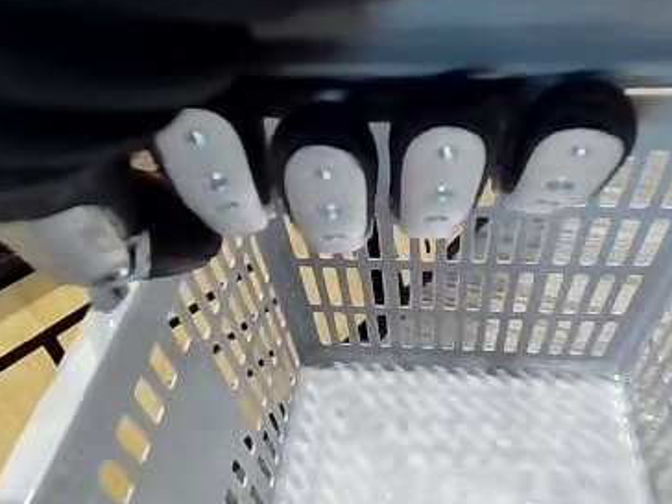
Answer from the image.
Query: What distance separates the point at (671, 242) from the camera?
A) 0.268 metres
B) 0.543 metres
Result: A) 0.268 metres
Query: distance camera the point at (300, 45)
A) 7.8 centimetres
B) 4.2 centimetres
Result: A) 7.8 centimetres
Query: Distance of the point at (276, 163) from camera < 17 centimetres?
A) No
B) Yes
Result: B) Yes
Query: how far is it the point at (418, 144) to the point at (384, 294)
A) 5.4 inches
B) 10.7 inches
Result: B) 10.7 inches
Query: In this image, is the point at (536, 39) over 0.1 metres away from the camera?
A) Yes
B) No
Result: B) No
